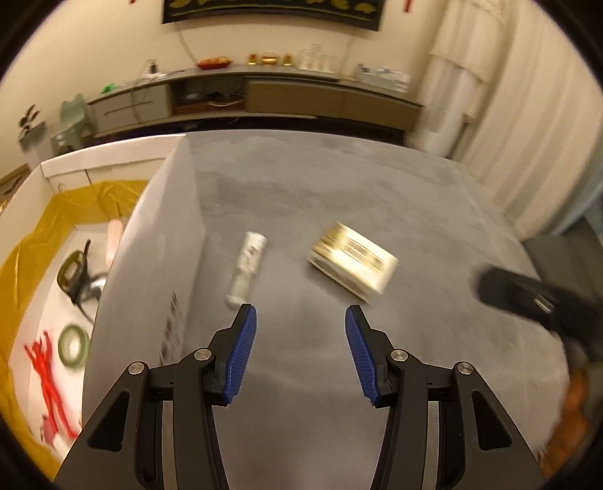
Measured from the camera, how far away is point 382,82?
1.263 meters

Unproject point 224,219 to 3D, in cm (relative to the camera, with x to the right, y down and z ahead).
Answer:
(-8.7, -3.6, 26.3)

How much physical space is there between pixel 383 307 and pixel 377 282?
3.2 centimetres

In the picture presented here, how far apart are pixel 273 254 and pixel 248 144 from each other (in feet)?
0.818

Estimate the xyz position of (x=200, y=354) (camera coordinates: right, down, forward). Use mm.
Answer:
(-36, 39, 74)

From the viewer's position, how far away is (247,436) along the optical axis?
5.19 inches

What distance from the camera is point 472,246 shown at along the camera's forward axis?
0.295 metres

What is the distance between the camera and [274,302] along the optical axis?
0.207 metres

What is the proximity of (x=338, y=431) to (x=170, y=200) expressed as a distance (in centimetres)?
21.4

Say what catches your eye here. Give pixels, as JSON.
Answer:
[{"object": "box", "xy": [23, 264]}]

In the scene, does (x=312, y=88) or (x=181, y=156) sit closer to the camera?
(x=181, y=156)

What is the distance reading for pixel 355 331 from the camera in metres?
0.099

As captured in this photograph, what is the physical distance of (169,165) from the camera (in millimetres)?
131

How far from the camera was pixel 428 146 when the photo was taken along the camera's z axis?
1389mm

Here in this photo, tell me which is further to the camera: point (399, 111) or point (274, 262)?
point (399, 111)

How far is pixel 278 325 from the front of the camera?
195 mm

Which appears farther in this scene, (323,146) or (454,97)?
(454,97)

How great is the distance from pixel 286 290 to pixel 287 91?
1.288m
